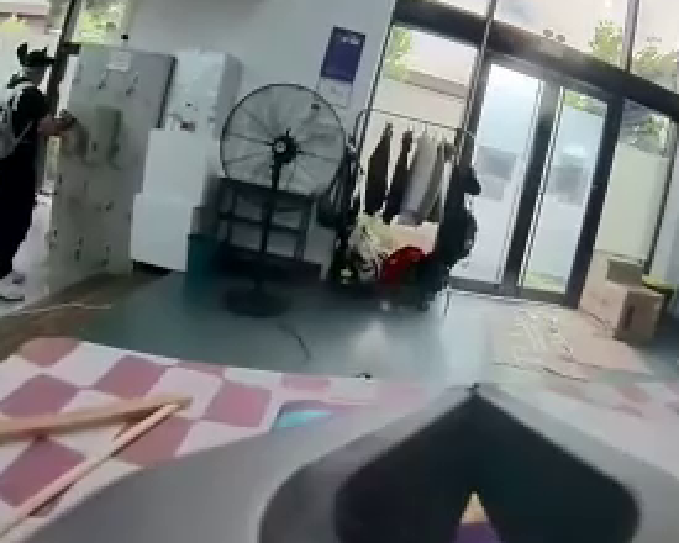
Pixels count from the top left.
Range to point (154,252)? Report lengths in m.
The camera's distance to point (154,252) comes out to 2.90 m.
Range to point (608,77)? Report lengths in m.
The camera's distance to point (608,77) comes out to 2.90 m.
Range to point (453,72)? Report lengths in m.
The camera's distance to point (453,72) comes out to 3.08 m.
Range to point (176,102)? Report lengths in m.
The camera's distance to point (176,102) comes out to 2.73 m.
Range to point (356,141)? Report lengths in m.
The camera's distance to point (356,141) comes out to 3.05 m.
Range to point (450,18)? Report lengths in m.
The camera's distance to point (450,18) comes out to 2.90 m.
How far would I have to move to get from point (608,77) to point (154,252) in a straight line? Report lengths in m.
The distance from point (608,77) to point (154,252) is 4.59 m.
